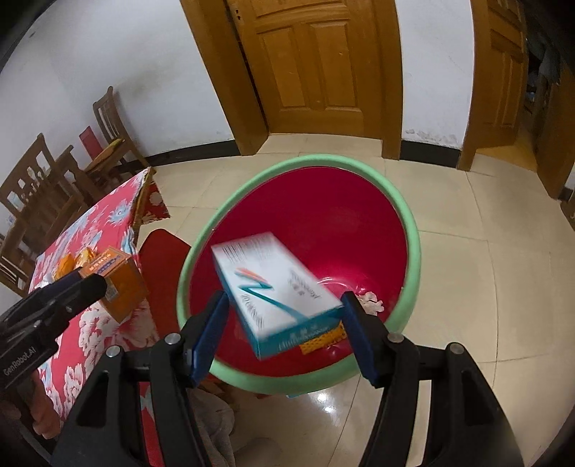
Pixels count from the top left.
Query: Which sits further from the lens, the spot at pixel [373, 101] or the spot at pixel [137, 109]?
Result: the spot at pixel [137, 109]
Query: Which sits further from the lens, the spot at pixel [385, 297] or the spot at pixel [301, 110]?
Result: the spot at pixel [301, 110]
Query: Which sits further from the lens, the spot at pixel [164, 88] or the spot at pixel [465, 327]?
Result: the spot at pixel [164, 88]
